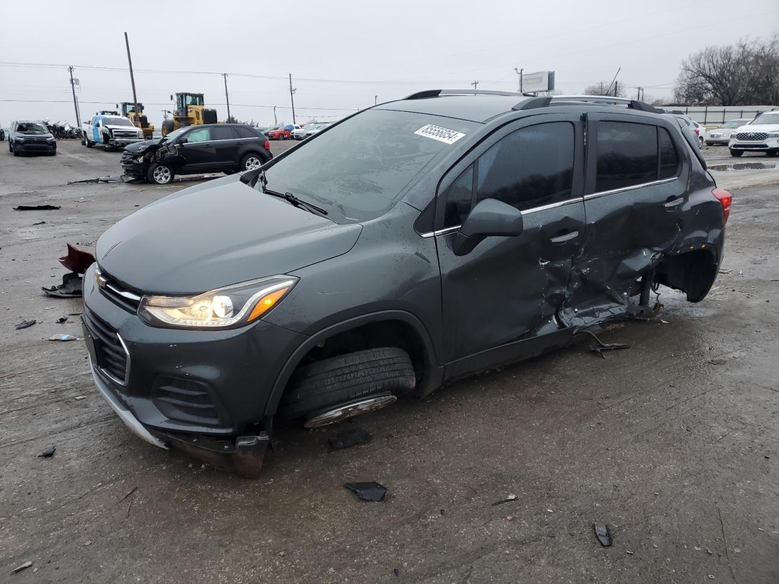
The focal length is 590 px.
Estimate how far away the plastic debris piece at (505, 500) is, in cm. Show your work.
Opposite edges: (491, 504), (517, 497)
Real size ≈ 13.0 cm
Apparent size = sqrt((517 - 491)^2 + (504 - 497)^2) = 27 px
Depth = focal length * real size / apparent size = 590 * 13.0 / 27 = 284.1 cm
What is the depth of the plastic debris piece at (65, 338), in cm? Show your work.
Opposite edges: (48, 338), (78, 338)
Real size ≈ 23.7 cm
Apparent size = 78 - 48 = 30 px
Depth = focal length * real size / apparent size = 590 * 23.7 / 30 = 466.1 cm
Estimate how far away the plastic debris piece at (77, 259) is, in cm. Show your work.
Opposite edges: (60, 257), (87, 269)
Real size ≈ 28.8 cm
Apparent size = sqrt((87 - 60)^2 + (269 - 257)^2) = 30 px
Depth = focal length * real size / apparent size = 590 * 28.8 / 30 = 566.4 cm
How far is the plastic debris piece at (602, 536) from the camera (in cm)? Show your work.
Opposite edges: (599, 522), (607, 547)
Real size ≈ 11.4 cm
Apparent size = sqrt((607 - 599)^2 + (547 - 522)^2) = 26 px
Depth = focal length * real size / apparent size = 590 * 11.4 / 26 = 258.7 cm
